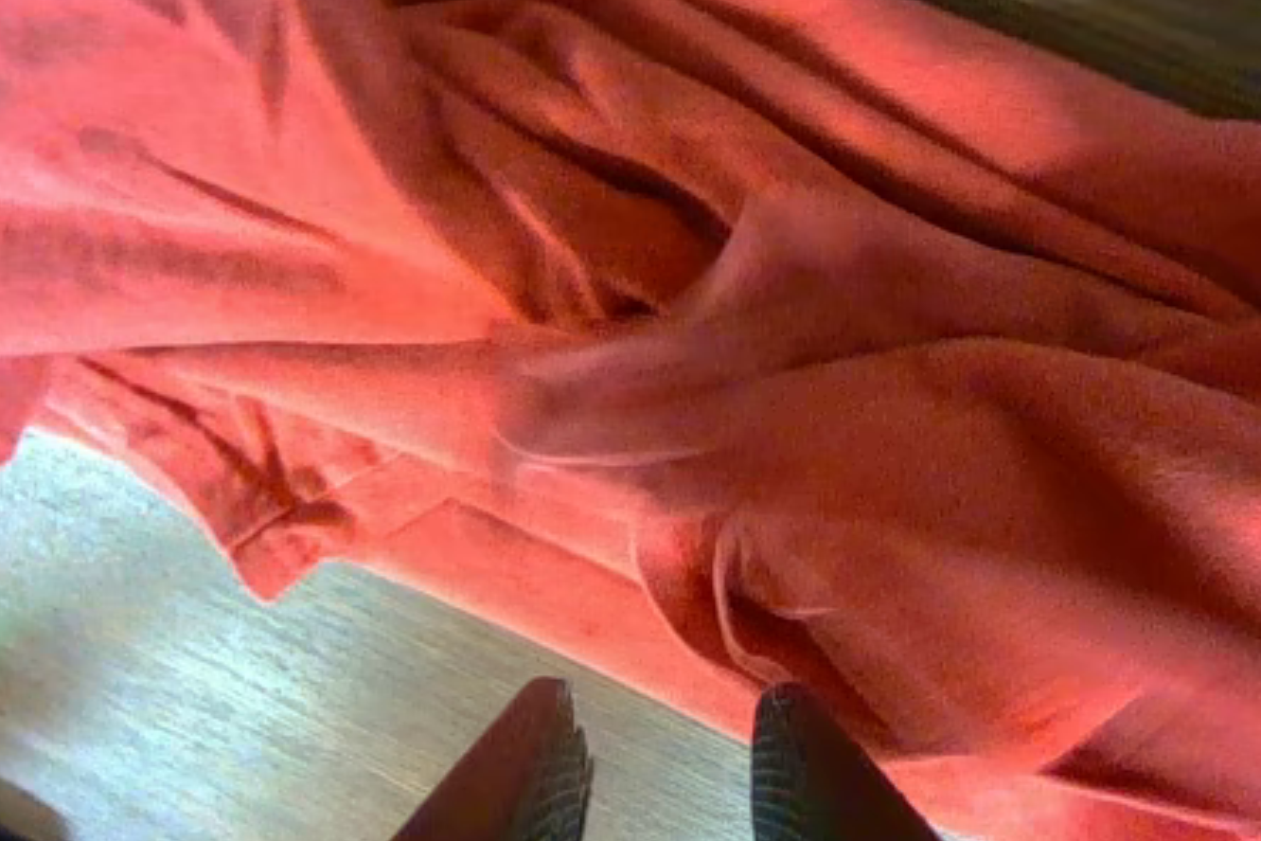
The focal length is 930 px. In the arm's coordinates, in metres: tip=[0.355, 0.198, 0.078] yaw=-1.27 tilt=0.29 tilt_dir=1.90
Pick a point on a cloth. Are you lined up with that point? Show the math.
Cloth: pixel (623, 288)
Spot straight below the gripper: (756, 490)
Offset right in the image ≈ -0.023 m
Offset up in the image ≈ 0.027 m
Image right, in the arm's axes = (cos(yaw), sin(yaw)) = (cos(-1.27), sin(-1.27)) = (0.296, -0.955)
Image up, in the arm's axes = (-sin(yaw), cos(yaw)) = (0.955, 0.296)
Move = offset right × image right + offset up × image up = -0.023 × (0.296, -0.955) + 0.027 × (0.955, 0.296) = (0.019, 0.030) m
New position = tip + move = (0.355, 0.198) + (0.019, 0.030) = (0.374, 0.228) m
Length of the move = √(0.019² + 0.030²) = 0.036 m
Lined up (within 0.02 m)? 0.036 ≥ 0.02, so no
